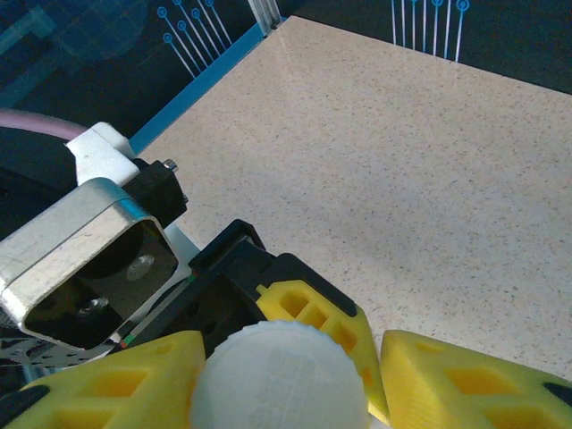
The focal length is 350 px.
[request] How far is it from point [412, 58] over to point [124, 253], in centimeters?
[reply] 57.0 centimeters
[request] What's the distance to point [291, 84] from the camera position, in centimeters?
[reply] 61.0 centimeters
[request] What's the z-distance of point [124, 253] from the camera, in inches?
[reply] 3.9 inches
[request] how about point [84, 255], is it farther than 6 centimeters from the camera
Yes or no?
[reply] yes
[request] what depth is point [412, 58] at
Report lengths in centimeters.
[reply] 54.5 centimeters
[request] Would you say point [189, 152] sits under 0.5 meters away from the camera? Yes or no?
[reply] no
